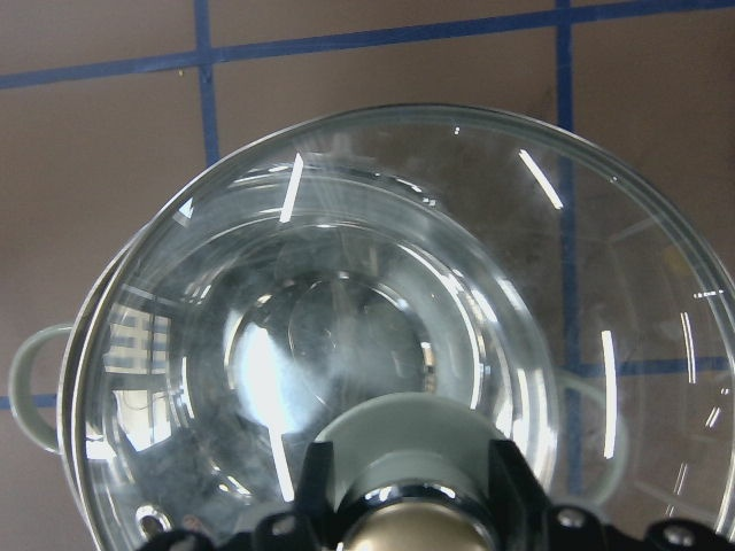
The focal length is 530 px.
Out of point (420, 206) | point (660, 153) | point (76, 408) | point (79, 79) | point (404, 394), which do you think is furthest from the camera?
point (79, 79)

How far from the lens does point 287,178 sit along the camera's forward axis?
8.19 inches

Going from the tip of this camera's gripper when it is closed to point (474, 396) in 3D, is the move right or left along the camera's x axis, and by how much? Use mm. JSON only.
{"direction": "right", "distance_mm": 38}

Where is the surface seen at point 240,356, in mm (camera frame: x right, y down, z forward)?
(-60, 38, 239)

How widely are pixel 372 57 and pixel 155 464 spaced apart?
27.4 centimetres

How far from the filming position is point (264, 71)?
14.09 inches

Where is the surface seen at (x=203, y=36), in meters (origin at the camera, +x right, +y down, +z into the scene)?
(-0.115, -0.160, 0.359)

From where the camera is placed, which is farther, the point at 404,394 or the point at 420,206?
the point at 420,206

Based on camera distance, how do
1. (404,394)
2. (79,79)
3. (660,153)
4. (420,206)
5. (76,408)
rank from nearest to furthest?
(404,394), (76,408), (420,206), (660,153), (79,79)

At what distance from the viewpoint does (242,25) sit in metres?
0.356

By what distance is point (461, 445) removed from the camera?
0.150 m

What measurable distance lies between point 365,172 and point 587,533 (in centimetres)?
15.1

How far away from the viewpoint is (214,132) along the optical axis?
0.365 metres

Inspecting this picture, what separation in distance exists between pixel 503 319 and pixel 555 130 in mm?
90

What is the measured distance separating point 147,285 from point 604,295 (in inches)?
10.43

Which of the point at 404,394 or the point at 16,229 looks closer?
the point at 404,394

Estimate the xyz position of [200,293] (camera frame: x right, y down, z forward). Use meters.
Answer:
(-0.073, 0.009, 0.221)

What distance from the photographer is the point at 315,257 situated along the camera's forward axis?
0.795 ft

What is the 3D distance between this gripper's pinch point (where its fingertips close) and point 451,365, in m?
0.106

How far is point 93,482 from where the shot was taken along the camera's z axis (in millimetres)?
194

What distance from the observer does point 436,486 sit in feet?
0.430

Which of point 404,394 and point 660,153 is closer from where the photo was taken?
point 404,394

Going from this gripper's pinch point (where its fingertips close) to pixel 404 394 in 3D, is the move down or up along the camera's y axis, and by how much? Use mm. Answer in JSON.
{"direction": "up", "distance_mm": 22}

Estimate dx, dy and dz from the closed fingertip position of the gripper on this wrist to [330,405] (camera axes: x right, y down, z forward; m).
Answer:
(-0.032, 0.003, 0.091)

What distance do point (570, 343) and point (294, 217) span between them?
215 millimetres

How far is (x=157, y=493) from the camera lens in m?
0.207

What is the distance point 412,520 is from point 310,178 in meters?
0.134
